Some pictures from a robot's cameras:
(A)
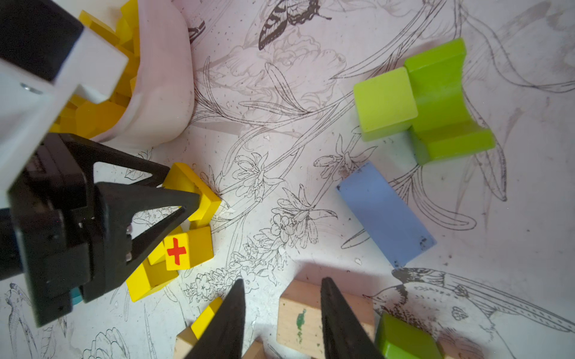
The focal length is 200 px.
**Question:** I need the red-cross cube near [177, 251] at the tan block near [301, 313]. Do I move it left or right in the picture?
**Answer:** right

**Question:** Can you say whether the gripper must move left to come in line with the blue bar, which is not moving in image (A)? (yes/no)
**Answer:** No.

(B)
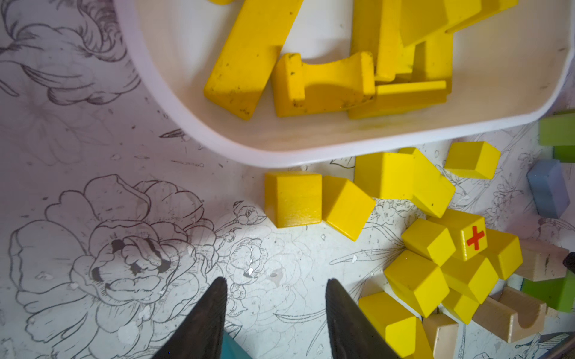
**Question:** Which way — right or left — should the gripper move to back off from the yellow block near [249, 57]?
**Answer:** right

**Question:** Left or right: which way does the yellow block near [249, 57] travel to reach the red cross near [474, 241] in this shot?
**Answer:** right

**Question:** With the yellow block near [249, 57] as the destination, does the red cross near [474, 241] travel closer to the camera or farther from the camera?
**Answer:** closer

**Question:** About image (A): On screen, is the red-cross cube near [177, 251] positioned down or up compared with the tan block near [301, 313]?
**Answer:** up

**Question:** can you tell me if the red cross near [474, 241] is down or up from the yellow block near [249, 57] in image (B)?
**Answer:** down

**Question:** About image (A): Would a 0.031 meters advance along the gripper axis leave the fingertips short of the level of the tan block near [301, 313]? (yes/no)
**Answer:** No.

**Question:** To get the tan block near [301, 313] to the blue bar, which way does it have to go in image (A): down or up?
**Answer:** up

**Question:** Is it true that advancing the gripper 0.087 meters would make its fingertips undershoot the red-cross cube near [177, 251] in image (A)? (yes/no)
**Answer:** No.

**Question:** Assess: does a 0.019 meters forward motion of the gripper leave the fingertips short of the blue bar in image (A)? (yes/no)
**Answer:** Yes.

